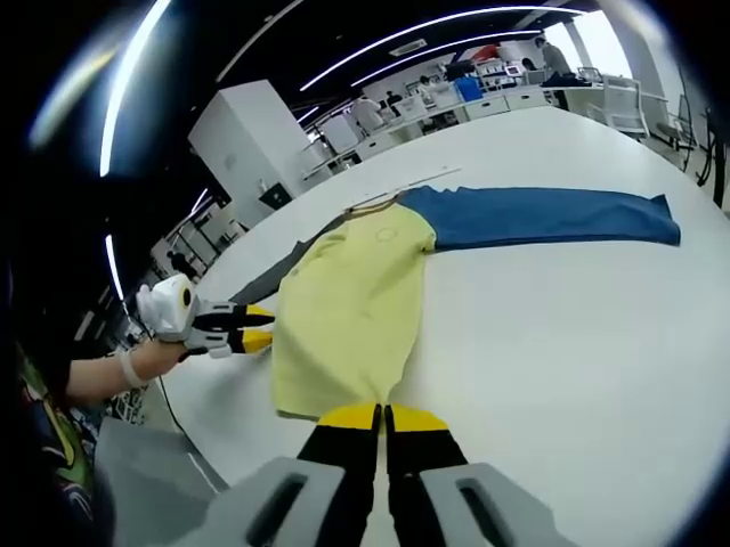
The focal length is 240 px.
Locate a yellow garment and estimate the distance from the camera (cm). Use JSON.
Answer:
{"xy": [348, 308], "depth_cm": 23.1}

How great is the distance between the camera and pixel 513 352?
0.138 m

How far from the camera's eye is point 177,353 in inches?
8.94

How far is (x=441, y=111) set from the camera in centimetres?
168.8

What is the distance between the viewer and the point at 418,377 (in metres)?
0.163

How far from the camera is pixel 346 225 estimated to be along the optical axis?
439mm

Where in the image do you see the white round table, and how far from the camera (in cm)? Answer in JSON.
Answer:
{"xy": [570, 365], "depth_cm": 10.8}

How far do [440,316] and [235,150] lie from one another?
3251 millimetres

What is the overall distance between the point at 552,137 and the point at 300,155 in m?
2.644

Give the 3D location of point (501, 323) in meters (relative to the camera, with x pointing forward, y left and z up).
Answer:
(0.159, -0.091, -0.025)

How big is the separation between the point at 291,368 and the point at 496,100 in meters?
2.387

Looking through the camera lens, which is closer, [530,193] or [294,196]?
[530,193]

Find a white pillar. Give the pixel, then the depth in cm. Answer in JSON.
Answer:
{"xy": [245, 143], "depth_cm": 214.8}

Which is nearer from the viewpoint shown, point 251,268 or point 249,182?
point 251,268

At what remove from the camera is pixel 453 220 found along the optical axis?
0.282m

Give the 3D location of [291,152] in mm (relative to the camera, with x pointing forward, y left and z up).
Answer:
(2558, 1104, 1754)

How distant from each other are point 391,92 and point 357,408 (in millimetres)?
6948

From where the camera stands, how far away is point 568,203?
196 mm

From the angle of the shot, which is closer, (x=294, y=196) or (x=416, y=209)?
(x=416, y=209)

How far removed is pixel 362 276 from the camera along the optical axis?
26.6 centimetres

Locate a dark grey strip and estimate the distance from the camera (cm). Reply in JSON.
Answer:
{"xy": [268, 279], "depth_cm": 48.9}
